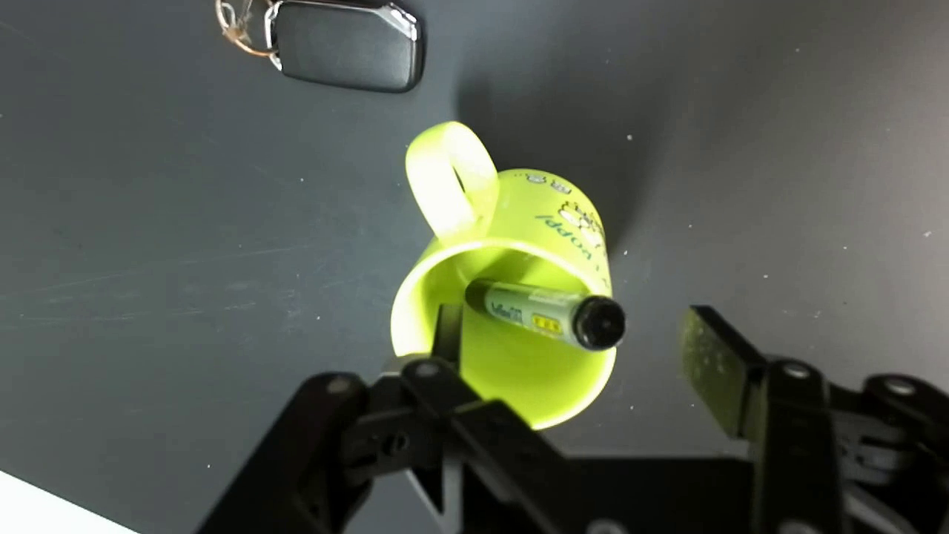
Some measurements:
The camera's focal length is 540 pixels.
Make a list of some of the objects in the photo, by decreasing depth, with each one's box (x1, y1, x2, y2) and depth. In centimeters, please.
black car key fob: [265, 0, 423, 93], 25.0 cm
yellow-green mug: [391, 122, 615, 429], 19.8 cm

